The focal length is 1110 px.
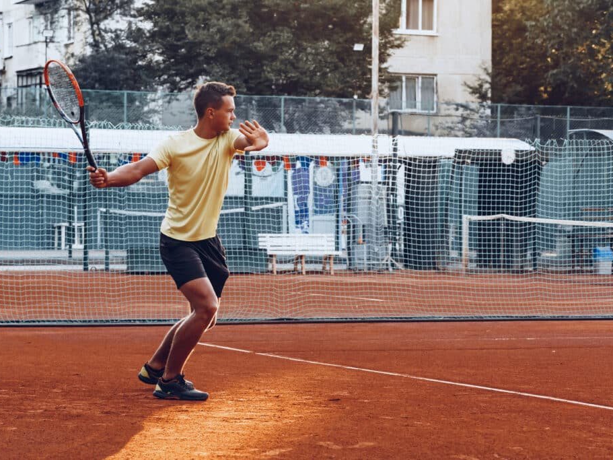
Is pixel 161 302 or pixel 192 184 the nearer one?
pixel 192 184

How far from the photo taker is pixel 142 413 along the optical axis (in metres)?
6.23

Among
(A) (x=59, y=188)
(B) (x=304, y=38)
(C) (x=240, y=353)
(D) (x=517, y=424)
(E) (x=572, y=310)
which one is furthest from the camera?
(B) (x=304, y=38)

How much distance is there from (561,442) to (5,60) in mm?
40579

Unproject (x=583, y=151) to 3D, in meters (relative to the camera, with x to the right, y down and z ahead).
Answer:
(5.43, -1.54, 21.79)

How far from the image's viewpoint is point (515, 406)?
657 cm

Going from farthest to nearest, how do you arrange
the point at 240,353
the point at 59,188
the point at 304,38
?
1. the point at 304,38
2. the point at 59,188
3. the point at 240,353

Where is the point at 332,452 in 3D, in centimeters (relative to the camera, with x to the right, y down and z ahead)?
(12, 103, 519)

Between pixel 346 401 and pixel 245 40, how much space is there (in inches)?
1039

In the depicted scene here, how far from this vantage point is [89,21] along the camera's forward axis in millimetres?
34422

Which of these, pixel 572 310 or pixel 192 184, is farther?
pixel 572 310

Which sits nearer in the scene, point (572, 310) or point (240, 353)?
point (240, 353)

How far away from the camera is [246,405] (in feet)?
21.4

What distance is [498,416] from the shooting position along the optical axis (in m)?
6.21

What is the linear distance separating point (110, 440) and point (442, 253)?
16078mm

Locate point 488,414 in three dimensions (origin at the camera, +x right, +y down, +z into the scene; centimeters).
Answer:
(102, 104, 627)

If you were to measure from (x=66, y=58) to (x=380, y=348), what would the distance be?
27.1m

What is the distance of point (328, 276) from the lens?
19279mm

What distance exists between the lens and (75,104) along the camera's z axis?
7081mm

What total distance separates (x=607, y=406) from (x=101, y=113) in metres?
17.1

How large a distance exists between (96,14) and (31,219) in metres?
13.9

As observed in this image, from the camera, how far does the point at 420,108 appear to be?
30354mm

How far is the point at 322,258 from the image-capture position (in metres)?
20.2
